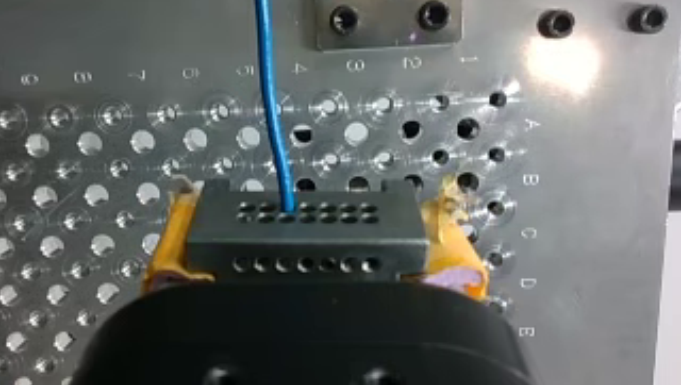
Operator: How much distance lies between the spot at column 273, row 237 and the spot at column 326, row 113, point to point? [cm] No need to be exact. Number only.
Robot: 12
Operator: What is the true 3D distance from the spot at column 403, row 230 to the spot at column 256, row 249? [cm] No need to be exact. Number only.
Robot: 3
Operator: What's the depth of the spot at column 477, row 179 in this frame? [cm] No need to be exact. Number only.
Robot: 24
